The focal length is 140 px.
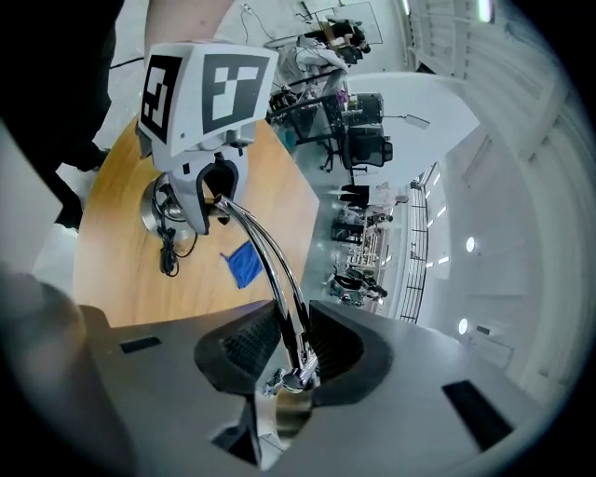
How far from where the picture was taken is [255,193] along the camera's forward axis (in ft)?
1.62

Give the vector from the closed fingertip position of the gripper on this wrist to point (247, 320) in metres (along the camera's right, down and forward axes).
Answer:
(-0.018, -0.008, -0.042)

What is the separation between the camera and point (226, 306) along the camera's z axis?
1.395ft

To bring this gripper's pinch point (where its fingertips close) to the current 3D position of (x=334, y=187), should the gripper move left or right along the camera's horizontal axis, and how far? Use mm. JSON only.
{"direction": "right", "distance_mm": 881}

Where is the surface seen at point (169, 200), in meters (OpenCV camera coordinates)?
(-0.262, -0.070, 0.227)

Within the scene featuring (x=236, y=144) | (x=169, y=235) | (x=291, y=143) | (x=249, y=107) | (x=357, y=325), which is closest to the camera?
(x=357, y=325)

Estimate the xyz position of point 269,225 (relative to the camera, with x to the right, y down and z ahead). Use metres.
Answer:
(-0.112, -0.038, 0.585)

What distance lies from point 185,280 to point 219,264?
4.33 inches

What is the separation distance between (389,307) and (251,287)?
235.46 inches

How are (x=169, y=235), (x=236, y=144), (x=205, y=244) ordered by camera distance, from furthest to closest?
(x=205, y=244)
(x=169, y=235)
(x=236, y=144)

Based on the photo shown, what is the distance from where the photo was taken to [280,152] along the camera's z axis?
57.4 centimetres

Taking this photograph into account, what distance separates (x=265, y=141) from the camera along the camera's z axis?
488 mm

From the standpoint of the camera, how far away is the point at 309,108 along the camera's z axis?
4.903ft

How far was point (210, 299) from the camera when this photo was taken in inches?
14.68

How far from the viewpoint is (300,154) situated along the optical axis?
1.76m

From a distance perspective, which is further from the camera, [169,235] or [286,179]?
[286,179]

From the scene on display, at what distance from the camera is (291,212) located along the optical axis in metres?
0.72

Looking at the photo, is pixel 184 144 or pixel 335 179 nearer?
pixel 184 144

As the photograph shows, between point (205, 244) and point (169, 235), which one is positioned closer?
point (169, 235)

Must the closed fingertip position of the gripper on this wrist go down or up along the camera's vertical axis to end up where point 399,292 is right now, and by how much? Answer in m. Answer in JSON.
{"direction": "down", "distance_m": 2.079}

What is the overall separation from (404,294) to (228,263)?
239.32 inches

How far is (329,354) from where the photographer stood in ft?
0.24

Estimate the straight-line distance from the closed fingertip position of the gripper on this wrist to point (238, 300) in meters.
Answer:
0.46

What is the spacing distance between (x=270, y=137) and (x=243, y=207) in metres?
0.32

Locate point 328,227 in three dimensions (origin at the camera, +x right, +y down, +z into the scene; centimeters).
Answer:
(69.3, -15.4, 298.7)

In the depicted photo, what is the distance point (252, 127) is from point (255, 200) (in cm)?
40.7

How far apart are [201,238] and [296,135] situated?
67.52 inches
